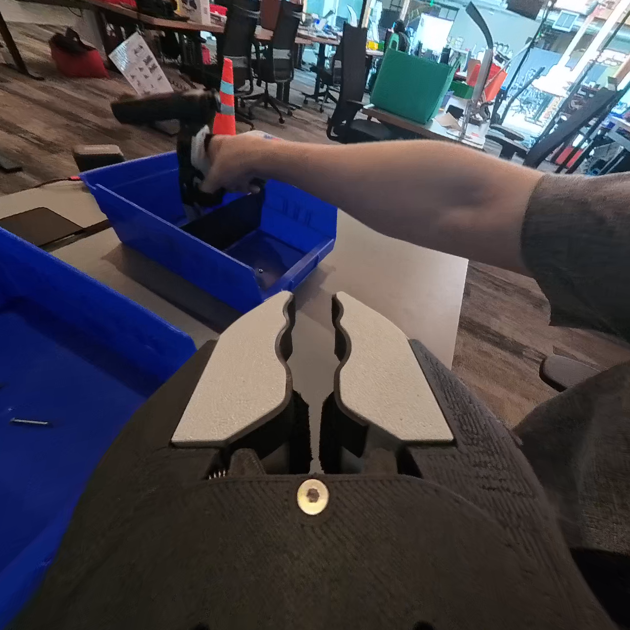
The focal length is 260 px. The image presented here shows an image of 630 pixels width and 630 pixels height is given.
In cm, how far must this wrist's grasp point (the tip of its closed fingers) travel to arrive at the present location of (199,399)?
8.4

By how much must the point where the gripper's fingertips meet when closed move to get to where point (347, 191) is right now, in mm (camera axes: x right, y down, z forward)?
(36, -124, 142)

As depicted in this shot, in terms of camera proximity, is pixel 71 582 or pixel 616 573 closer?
pixel 71 582

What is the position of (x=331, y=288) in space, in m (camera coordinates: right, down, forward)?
(0.027, -0.044, 0.442)

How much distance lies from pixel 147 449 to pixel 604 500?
1.020ft

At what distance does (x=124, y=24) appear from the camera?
2061 mm

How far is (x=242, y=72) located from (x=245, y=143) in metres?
3.133

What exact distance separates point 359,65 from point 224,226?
2.438m

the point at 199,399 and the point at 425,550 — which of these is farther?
the point at 199,399

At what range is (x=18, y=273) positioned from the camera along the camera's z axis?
0.949 ft

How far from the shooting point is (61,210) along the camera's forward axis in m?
0.445

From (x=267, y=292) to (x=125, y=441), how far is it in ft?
0.921

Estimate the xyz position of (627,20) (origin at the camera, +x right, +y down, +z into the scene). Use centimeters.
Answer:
(443.6, -418.0, 374.8)

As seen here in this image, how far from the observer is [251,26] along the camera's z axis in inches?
90.79

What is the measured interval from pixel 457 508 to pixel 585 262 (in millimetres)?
267

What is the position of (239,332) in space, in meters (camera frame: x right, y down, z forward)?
(-0.028, 0.007, 0.098)

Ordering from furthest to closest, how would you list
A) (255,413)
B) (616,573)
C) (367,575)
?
(616,573)
(255,413)
(367,575)

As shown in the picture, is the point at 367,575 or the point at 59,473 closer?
the point at 367,575

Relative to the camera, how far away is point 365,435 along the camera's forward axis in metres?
0.068

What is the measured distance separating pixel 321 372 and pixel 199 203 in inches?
12.23

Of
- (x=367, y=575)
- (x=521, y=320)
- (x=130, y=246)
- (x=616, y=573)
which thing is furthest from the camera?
(x=521, y=320)

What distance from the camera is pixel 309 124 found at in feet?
11.897

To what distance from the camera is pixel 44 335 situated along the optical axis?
0.973 feet

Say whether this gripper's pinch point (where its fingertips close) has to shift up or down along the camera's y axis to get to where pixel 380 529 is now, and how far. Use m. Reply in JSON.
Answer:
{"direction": "down", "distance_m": 0.046}

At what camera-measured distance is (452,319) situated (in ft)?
1.466

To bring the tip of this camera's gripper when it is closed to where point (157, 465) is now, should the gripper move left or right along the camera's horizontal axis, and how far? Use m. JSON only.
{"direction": "left", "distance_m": 0.034}

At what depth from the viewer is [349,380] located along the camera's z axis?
7.8 cm
